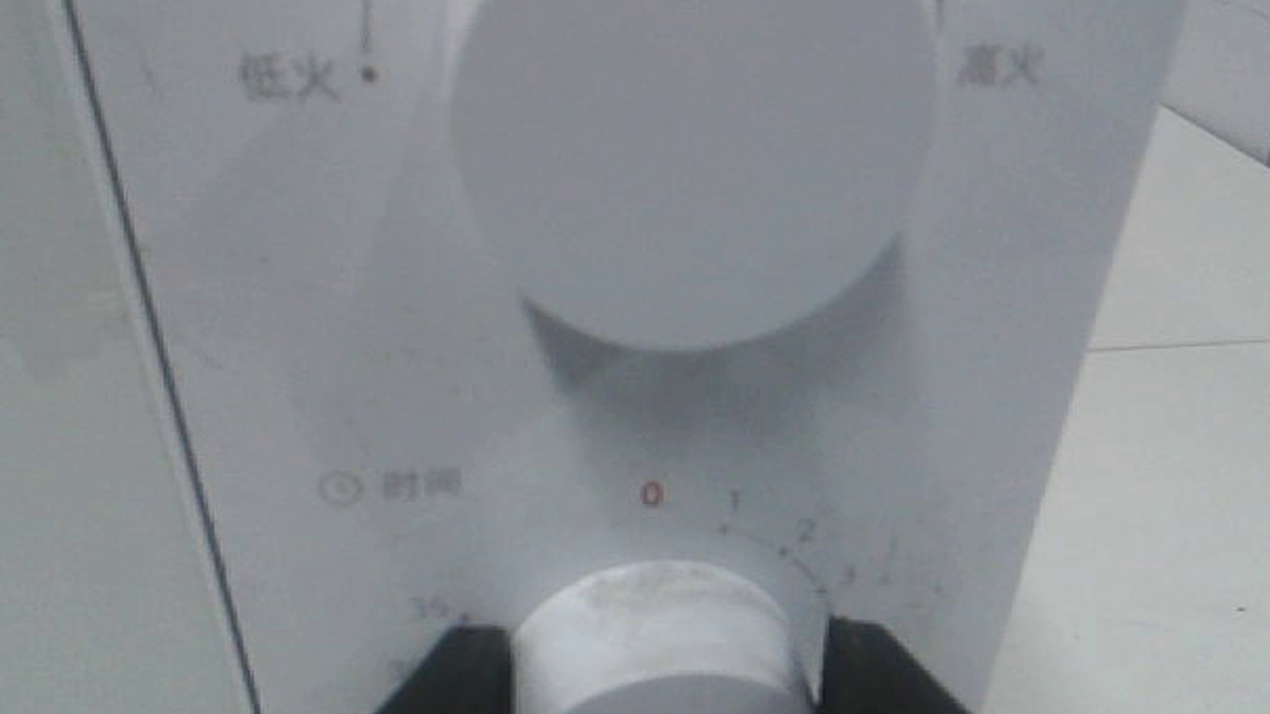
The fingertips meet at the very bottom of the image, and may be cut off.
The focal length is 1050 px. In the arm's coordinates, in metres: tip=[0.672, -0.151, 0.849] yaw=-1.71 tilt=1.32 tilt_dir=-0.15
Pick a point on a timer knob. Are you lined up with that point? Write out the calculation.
Timer knob: pixel (655, 689)
Where the gripper would land if lowered vertically: (661, 699)
Error right in the picture ≈ -0.002 m
Error up in the picture ≈ -0.007 m
Picture right, in the arm's axes = (cos(yaw), sin(yaw)) = (cos(-1.71), sin(-1.71)) = (-0.139, -0.990)
Picture up, in the arm's axes = (-sin(yaw), cos(yaw)) = (0.990, -0.139)
Move = error right · picture right + error up · picture up = -0.002 · (-0.139, -0.990) + (-0.007) · (0.990, -0.139) = (-0.007, 0.003) m
Goal = tip + move = (0.672, -0.151) + (-0.007, 0.003) = (0.665, -0.148) m
Distance to move = √((-0.007)² + 0.003²) = 0.008 m
Lined up (within 0.02 m)? 0.008 < 0.02, so yes
